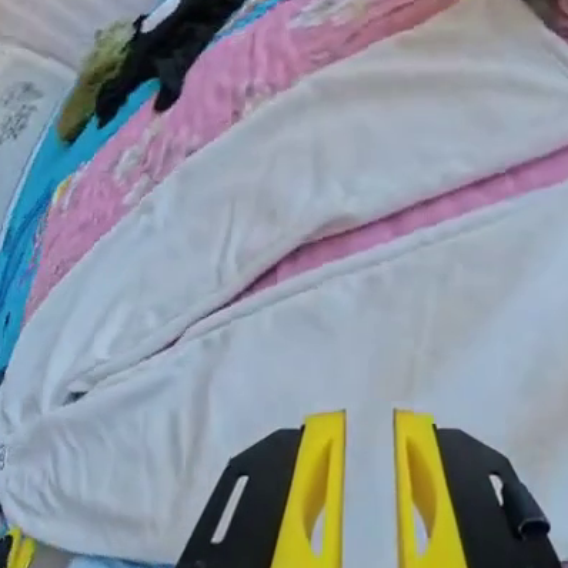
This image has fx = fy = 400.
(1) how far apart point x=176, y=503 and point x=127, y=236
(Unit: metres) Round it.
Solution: That's roughly 0.36 m.
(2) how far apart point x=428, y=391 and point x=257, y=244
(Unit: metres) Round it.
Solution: That's roughly 0.21 m.
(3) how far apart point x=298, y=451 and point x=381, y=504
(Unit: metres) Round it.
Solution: That's roughly 0.17 m.
